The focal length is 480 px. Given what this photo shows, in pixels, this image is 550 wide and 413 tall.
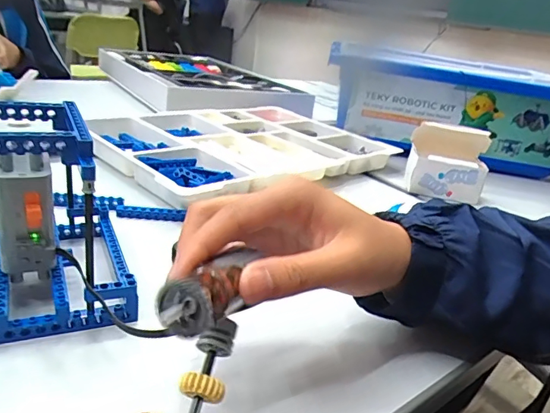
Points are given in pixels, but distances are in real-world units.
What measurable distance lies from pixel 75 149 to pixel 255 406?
17.4 cm

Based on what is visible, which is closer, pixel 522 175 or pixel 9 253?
pixel 9 253

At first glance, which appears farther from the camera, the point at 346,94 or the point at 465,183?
the point at 346,94

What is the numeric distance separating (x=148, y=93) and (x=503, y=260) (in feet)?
2.280

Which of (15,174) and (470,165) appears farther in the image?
(470,165)

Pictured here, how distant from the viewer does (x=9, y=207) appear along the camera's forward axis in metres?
0.278

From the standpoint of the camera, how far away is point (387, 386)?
28.5cm

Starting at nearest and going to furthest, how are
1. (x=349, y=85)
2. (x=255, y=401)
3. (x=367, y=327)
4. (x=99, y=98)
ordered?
(x=255, y=401), (x=367, y=327), (x=349, y=85), (x=99, y=98)

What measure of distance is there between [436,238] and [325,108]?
0.832m

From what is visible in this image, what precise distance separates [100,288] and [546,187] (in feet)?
2.283

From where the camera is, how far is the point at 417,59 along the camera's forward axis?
70.2 centimetres

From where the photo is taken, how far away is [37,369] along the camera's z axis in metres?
0.265

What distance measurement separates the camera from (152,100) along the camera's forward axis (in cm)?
82.9

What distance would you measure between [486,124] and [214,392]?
646mm

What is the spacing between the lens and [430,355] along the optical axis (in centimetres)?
31.5

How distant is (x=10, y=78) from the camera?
0.758m

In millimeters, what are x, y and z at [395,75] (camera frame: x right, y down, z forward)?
(181, -196, 716)

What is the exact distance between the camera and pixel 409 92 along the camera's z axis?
2.354 ft

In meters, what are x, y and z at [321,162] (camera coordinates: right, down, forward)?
(0.057, -0.054, 0.583)

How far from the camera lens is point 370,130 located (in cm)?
74.3

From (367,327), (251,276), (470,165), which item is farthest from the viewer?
(470,165)

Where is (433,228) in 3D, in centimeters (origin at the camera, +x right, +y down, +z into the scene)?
(9.9, 1.4, 29.8)

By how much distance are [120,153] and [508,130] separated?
0.557 m
